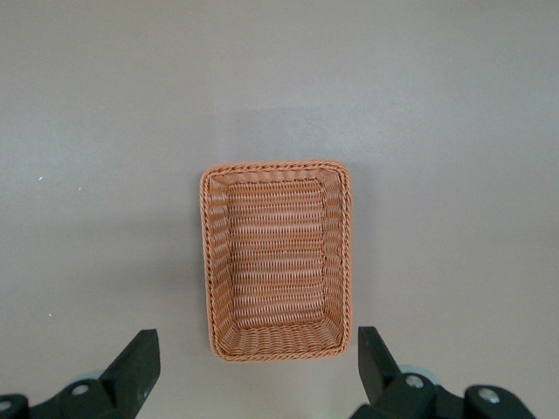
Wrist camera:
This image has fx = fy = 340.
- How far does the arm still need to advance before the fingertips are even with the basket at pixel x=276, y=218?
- Approx. 0.443 metres.
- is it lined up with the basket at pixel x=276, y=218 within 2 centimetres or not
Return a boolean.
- true
